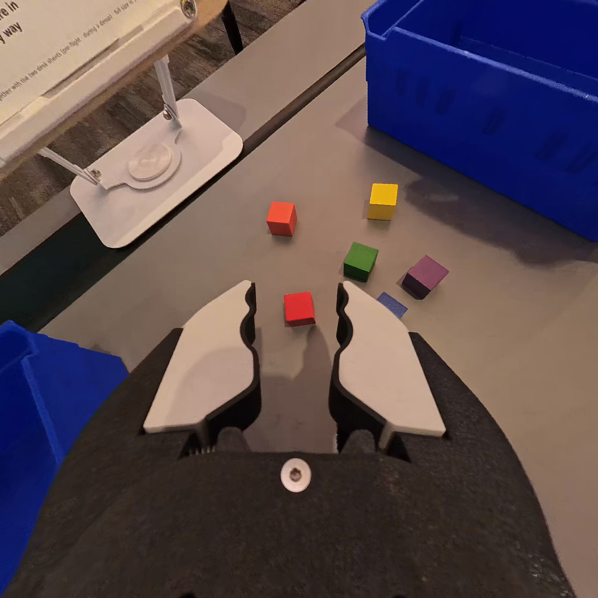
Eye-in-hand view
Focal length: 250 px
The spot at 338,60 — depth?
36.0 centimetres
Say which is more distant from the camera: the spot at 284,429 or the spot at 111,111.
the spot at 111,111
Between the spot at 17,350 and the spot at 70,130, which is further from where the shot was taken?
the spot at 70,130
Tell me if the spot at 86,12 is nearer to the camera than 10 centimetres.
nope
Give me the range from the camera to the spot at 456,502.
4.6 centimetres
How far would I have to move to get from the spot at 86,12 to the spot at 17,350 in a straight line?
25.4 centimetres
